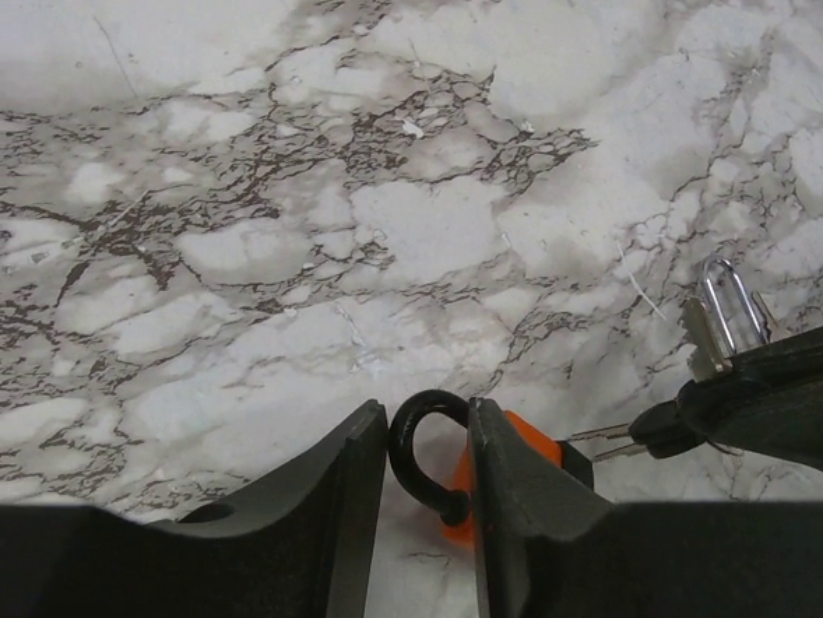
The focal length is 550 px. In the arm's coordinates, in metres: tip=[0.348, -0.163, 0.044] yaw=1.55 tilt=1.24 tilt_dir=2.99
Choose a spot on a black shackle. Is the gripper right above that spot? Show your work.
Black shackle: at (407, 453)
Where the gripper would land: (415, 417)
Error right in the picture ≈ -0.003 m
Error up in the picture ≈ -0.010 m
Picture right, in the arm's axes = (cos(yaw), sin(yaw)) = (cos(1.55), sin(1.55)) = (0.021, 1.000)
Picture up, in the arm's axes = (-sin(yaw), cos(yaw)) = (-1.000, 0.021)
Move = error right · picture right + error up · picture up = -0.003 · (0.021, 1.000) + (-0.010) · (-1.000, 0.021) = (0.010, -0.003) m
New position = tip + move = (0.348, -0.163) + (0.010, -0.003) = (0.358, -0.166) m
Distance to move = √(0.010² + (-0.003)²) = 0.010 m
Lined up (within 0.02 m)? 0.010 < 0.02, so yes
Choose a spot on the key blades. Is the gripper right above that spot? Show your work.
Key blades: at (607, 432)
Where the gripper would land: (415, 417)
Error right in the picture ≈ 0.085 m
Error up in the picture ≈ 0.005 m, ignoring height (the point only appears below the landing spot because of the viewpoint)
Picture right, in the arm's axes = (cos(yaw), sin(yaw)) = (cos(1.55), sin(1.55)) = (0.021, 1.000)
Picture up, in the arm's axes = (-sin(yaw), cos(yaw)) = (-1.000, 0.021)
Move = error right · picture right + error up · picture up = 0.085 · (0.021, 1.000) + 0.005 · (-1.000, 0.021) = (-0.003, 0.085) m
New position = tip + move = (0.348, -0.163) + (-0.003, 0.085) = (0.345, -0.078) m
Distance to move = √((-0.003)² + 0.085²) = 0.085 m
Lined up (within 0.02 m)? 0.085 ≥ 0.02, so no
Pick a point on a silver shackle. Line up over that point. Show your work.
Silver shackle: at (727, 309)
Where the gripper would land: (415, 417)
Error right in the picture ≈ 0.161 m
Error up in the picture ≈ 0.067 m
Picture right, in the arm's axes = (cos(yaw), sin(yaw)) = (cos(1.55), sin(1.55)) = (0.021, 1.000)
Picture up, in the arm's axes = (-sin(yaw), cos(yaw)) = (-1.000, 0.021)
Move = error right · picture right + error up · picture up = 0.161 · (0.021, 1.000) + 0.067 · (-1.000, 0.021) = (-0.064, 0.162) m
New position = tip + move = (0.348, -0.163) + (-0.064, 0.162) = (0.284, -0.001) m
Distance to move = √((-0.064)² + 0.162²) = 0.174 m
Already lined up (within 0.02 m)? 0.174 ≥ 0.02, so no
